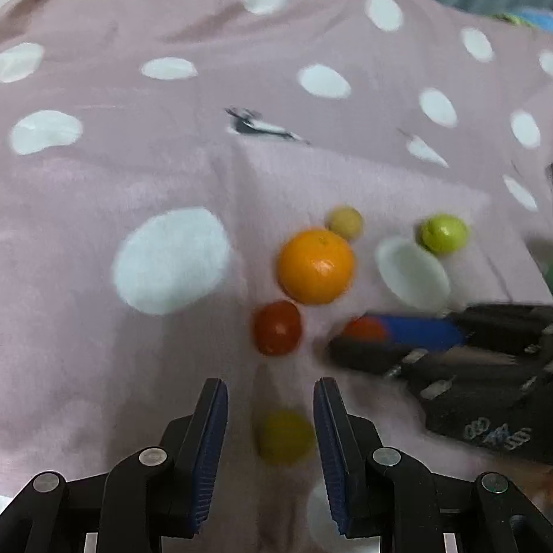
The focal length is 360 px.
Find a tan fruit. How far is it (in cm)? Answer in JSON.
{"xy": [344, 223], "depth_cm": 25.5}
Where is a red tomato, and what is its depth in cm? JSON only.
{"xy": [277, 327], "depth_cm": 18.3}
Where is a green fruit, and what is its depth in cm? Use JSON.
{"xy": [443, 234], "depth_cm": 27.2}
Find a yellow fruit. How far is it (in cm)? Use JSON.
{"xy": [285, 437], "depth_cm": 16.1}
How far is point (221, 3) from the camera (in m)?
0.368
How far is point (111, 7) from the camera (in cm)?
32.8
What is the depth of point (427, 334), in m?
0.180
